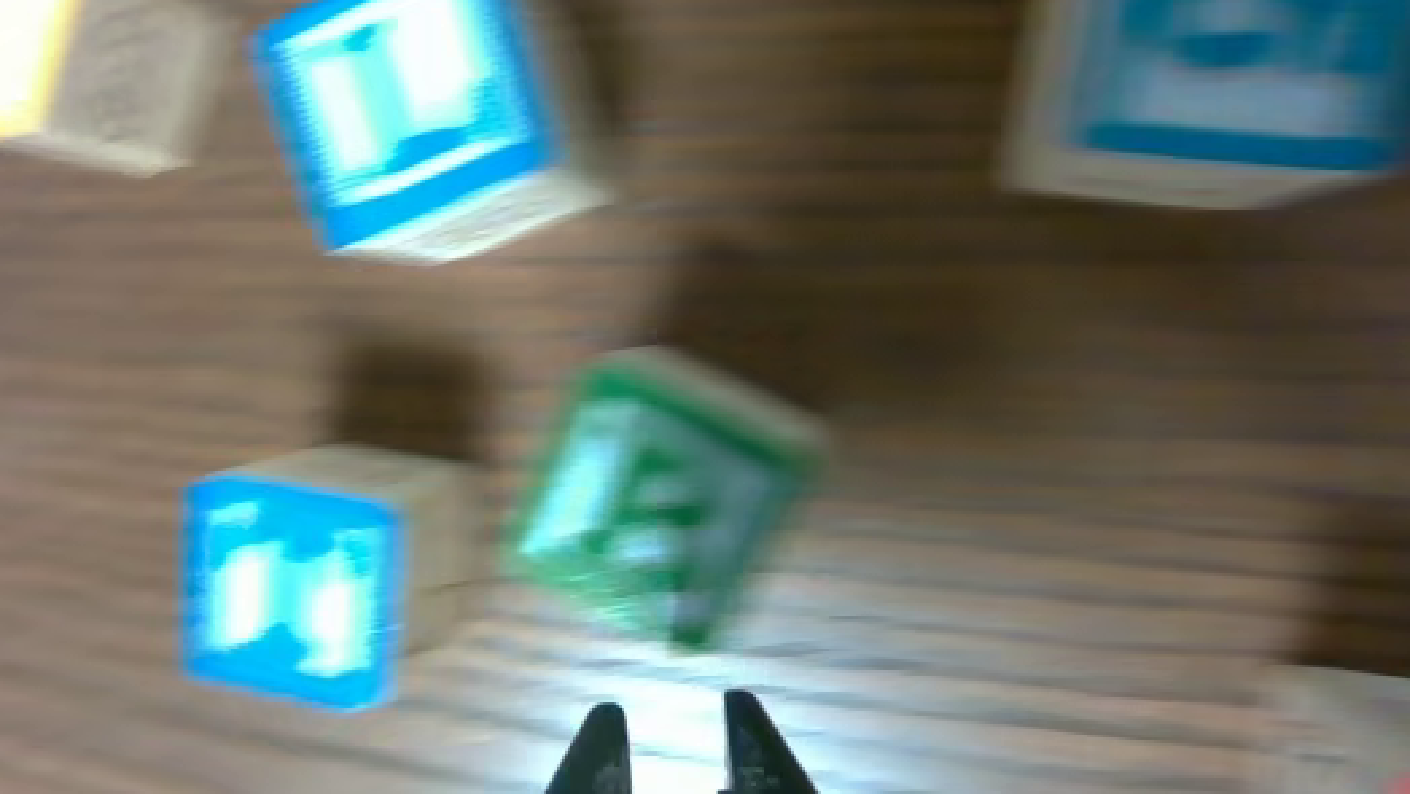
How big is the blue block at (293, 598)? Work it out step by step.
Physical size ≈ 3.1 cm
Endpoints: (291, 697), (297, 484)
Size in pixels = √((297 - 291)² + (697 - 484)²) = 213 px
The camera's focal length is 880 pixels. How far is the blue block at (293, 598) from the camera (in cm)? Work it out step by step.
Distance = focal length × physical size / size in pixels = 880 × 3.1 / 213 = 12.8 cm
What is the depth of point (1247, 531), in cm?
12.1
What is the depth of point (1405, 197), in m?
0.11
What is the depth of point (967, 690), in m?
0.13
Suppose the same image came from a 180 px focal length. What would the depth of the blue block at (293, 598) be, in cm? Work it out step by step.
Distance = focal length × physical size / size in pixels = 180 × 3.1 / 213 = 2.6 cm
